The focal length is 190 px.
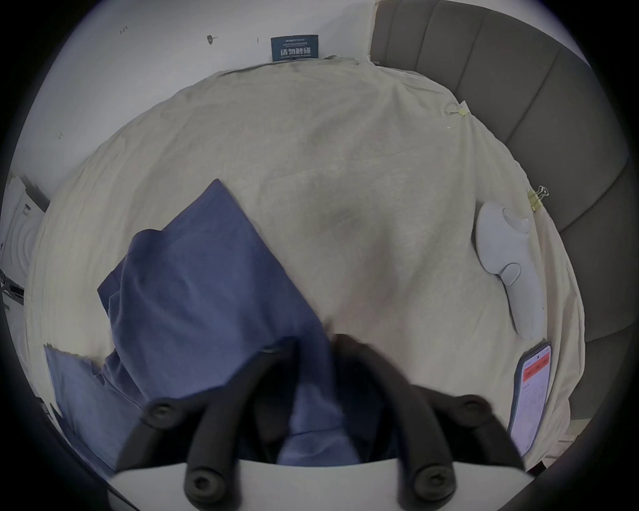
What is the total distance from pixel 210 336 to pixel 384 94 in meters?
0.375

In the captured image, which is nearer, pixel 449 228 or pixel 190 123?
pixel 449 228

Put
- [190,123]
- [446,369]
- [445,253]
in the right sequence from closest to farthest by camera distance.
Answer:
[446,369]
[445,253]
[190,123]

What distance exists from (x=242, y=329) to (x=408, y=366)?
0.358 ft

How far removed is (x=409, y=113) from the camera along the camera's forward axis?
0.197 metres

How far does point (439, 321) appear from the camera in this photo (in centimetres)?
10.8

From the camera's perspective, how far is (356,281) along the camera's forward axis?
0.385 ft

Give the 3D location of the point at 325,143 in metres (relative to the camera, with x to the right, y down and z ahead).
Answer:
(0.006, -0.109, 0.164)

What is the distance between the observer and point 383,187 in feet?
0.469

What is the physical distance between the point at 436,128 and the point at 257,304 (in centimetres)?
29.3

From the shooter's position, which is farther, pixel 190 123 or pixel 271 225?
pixel 190 123

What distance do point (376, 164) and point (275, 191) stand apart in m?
0.092

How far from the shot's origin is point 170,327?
0.347ft

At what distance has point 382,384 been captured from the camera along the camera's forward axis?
5.9 centimetres

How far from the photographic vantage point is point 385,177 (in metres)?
0.147

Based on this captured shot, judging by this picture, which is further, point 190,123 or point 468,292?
point 190,123

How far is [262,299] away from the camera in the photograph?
0.115 m

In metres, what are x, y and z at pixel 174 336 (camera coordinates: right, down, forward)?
(-0.106, 0.059, 0.104)

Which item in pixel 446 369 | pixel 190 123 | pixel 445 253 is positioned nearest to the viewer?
pixel 446 369

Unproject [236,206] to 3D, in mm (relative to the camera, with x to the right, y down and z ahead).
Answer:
(-64, -38, 134)

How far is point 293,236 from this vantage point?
0.128m

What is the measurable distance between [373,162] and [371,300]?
0.121 metres

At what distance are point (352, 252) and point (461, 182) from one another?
0.472 ft
